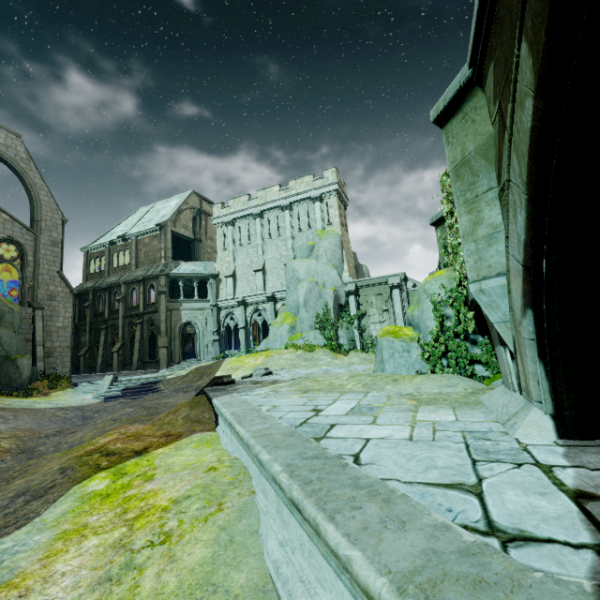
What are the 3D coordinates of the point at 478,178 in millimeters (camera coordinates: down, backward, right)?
(-1808, -4469, 2660)

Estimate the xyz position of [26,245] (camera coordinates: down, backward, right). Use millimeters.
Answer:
(-4365, -23875, -21749)

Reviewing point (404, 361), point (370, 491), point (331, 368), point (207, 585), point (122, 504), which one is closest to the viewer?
point (370, 491)

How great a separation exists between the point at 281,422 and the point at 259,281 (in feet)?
79.7

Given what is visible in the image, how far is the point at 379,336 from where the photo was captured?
906cm

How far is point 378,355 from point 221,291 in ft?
78.0

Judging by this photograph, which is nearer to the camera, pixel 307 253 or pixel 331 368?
pixel 331 368

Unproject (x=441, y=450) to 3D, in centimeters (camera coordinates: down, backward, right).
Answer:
(158, -314, 148)

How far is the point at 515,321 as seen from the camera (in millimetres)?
3824

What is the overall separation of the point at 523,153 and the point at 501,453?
113 inches

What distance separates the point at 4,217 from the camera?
22797 millimetres

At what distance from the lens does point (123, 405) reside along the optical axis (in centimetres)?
1619

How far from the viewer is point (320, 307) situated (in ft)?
77.9

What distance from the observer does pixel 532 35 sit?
2301mm

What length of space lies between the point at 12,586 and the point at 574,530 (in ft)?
17.4

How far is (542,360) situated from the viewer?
11.1 feet

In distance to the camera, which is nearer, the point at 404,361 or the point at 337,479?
the point at 337,479

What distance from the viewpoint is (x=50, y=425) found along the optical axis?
13078 mm

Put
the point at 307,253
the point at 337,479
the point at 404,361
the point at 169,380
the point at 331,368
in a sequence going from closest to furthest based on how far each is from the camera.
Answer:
1. the point at 337,479
2. the point at 404,361
3. the point at 331,368
4. the point at 169,380
5. the point at 307,253

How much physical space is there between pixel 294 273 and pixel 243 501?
22.0 m

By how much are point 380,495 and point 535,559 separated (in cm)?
95

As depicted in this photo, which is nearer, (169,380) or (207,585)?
(207,585)

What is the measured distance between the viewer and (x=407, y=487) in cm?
241
